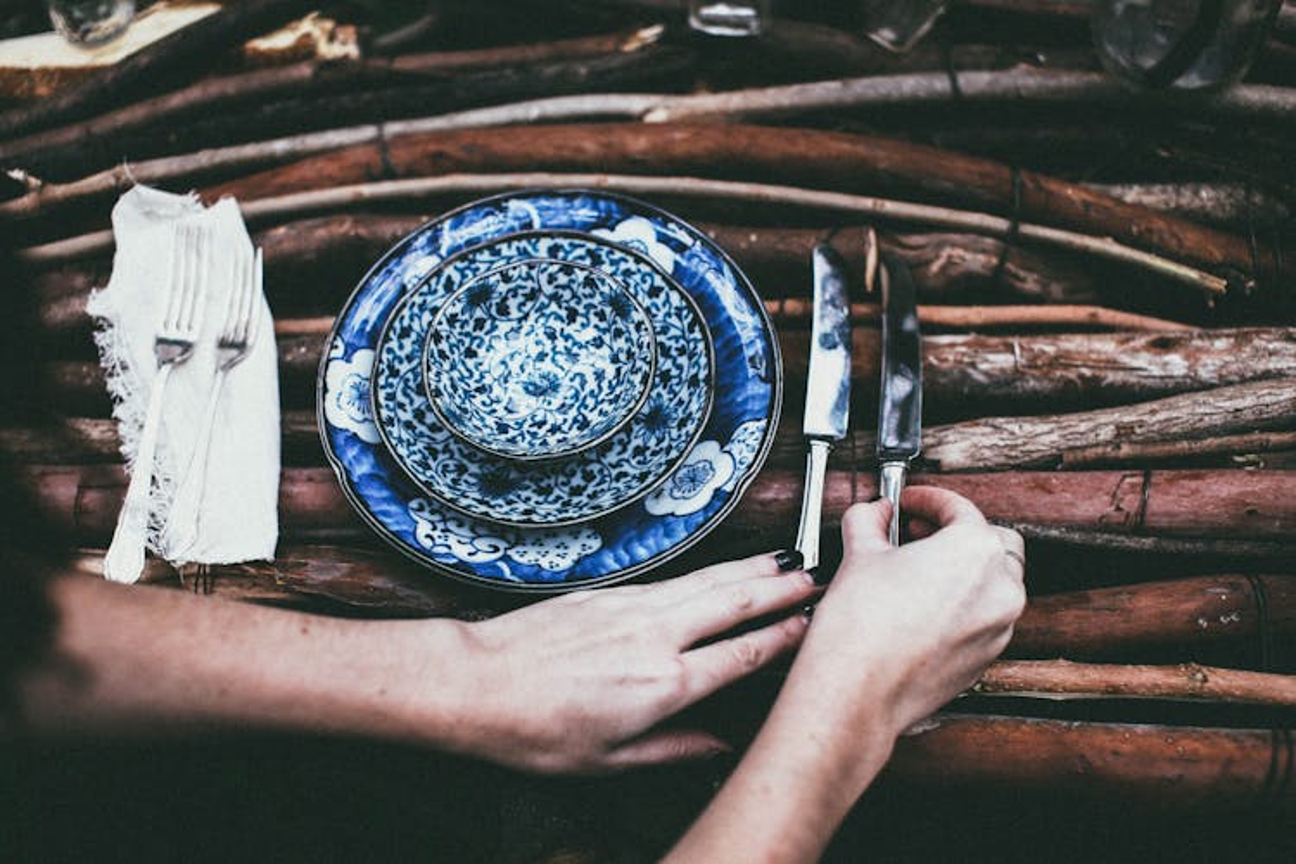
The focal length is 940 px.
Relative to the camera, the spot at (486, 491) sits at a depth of 518 mm.
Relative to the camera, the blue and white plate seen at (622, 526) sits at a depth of 510 mm.
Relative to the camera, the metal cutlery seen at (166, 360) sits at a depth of 556 mm.
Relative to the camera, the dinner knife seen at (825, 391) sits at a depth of 537 mm.
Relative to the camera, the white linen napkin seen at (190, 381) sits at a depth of 556 mm.
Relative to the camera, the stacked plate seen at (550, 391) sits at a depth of 562 mm.
